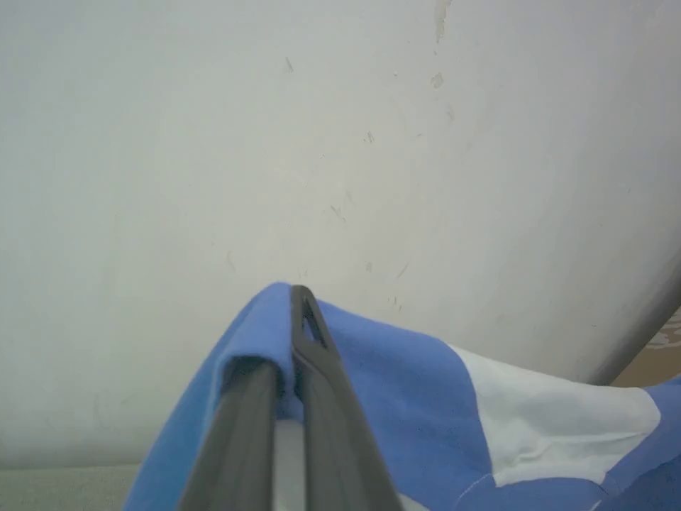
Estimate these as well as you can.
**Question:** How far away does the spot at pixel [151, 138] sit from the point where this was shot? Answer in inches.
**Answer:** 12.6 inches or so.

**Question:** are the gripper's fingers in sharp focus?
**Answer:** no, they look pretty blurry, especially toward the bottom of the photo.

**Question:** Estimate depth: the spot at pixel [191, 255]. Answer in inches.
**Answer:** The spot at pixel [191, 255] sits about 15.4 inches away.

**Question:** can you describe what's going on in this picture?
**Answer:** a dark gripper is pinching a piece of blue and white fabric and holding it up, with the cloth draping down to both sides. behind it is a plain pale surface with small scuffs and marks, and there's a bit of something brown at the right edge.

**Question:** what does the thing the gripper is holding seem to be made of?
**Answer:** it looks like soft fabric, probably some kind of clothing material.

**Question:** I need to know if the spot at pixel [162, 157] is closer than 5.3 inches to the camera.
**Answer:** no

